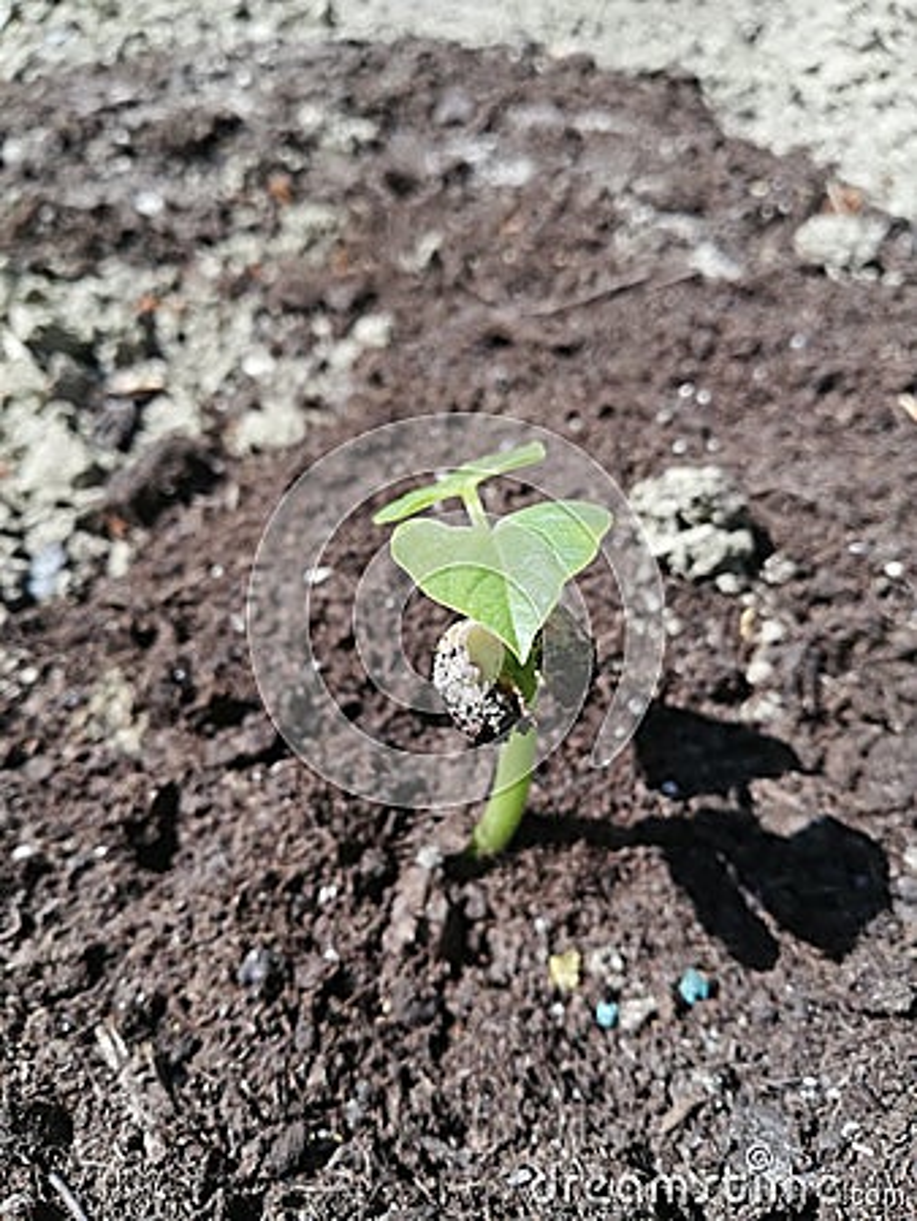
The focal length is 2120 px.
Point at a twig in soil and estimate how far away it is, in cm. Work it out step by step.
Position in the image: (584, 297)
Edges: (476, 299), (695, 275)
Size in pixels = √((695 - 476)² + (299 - 275)²) = 220 px
Actual size ≈ 8.0 cm
Depth = focal length × actual size / size in pixels = 2120 × 8.0 / 220 = 77.1 cm
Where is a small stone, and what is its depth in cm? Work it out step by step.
Position in the image: (839, 242)
Edges: (793, 245), (885, 234)
Size in pixels = √((885 - 793)² + (245 - 234)²) = 93 px
Actual size ≈ 3.4 cm
Depth = focal length × actual size / size in pixels = 2120 × 3.4 / 93 = 77.5 cm
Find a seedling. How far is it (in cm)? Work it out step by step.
Position in the image: (492, 611)
Edges: (492, 454), (503, 845)
Size in pixels = √((503 - 492)² + (845 - 454)²) = 391 px
Actual size ≈ 9.5 cm
Depth = focal length × actual size / size in pixels = 2120 × 9.5 / 391 = 51.5 cm
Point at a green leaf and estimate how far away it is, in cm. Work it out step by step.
Position in the image: (503, 565)
Edges: (411, 576), (598, 549)
Size in pixels = √((598 - 411)² + (576 - 549)²) = 189 px
Actual size ≈ 4.5 cm
Depth = focal length × actual size / size in pixels = 2120 × 4.5 / 189 = 50.5 cm
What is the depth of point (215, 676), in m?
0.659
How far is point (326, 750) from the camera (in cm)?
64.5
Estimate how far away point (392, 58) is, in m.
0.847
